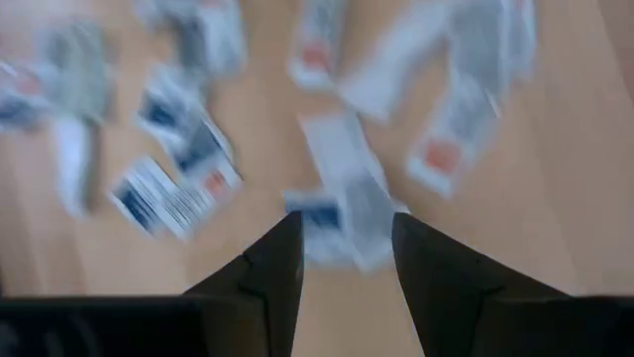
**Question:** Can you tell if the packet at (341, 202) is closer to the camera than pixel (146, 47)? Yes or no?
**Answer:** Yes.

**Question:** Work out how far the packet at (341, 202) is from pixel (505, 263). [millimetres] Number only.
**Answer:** 97

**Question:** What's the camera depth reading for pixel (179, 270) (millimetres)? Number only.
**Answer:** 226

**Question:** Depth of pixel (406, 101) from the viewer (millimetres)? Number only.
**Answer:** 189

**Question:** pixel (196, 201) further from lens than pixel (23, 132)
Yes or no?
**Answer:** No.

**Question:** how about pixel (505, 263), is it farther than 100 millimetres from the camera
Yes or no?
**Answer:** Yes.

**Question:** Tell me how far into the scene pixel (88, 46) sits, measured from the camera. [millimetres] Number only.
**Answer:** 243

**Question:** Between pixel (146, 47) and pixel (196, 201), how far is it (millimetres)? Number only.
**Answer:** 121

